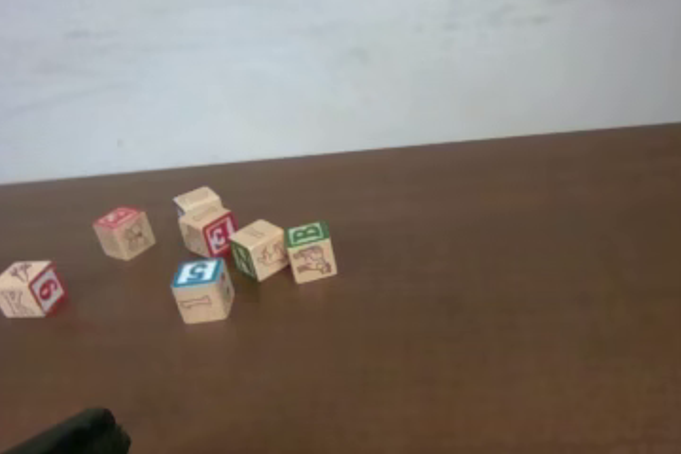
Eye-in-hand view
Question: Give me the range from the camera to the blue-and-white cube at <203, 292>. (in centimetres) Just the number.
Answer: 39.8

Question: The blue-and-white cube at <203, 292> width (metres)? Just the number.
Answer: 0.035

